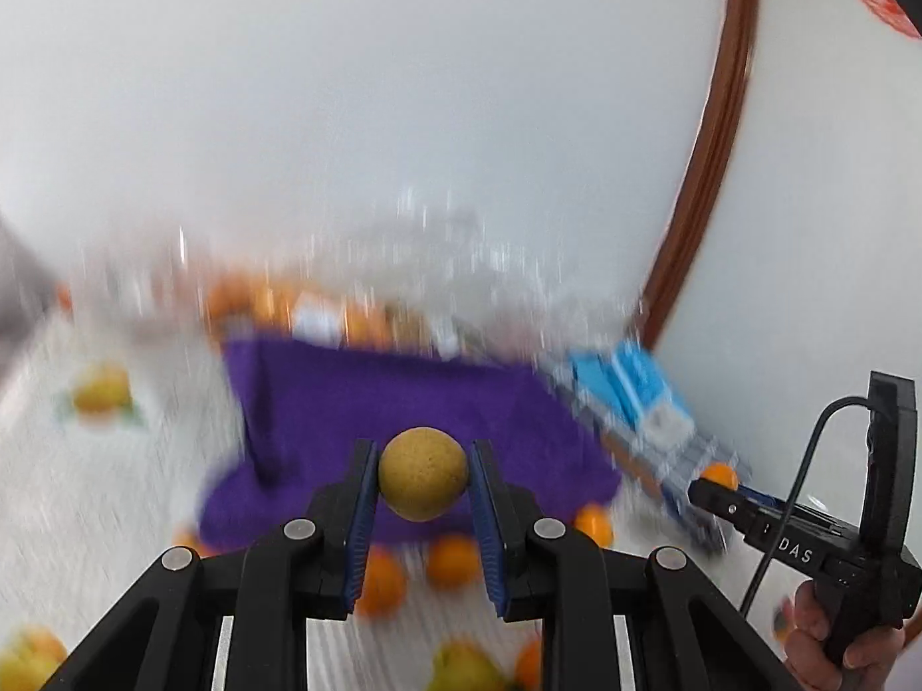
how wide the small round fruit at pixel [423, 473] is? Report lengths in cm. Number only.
2.5
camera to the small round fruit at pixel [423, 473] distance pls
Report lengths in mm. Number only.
107
